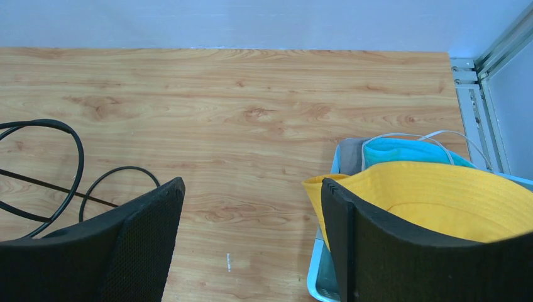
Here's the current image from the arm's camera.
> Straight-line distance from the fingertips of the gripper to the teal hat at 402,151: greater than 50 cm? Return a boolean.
False
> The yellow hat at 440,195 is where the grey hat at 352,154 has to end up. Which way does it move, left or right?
right
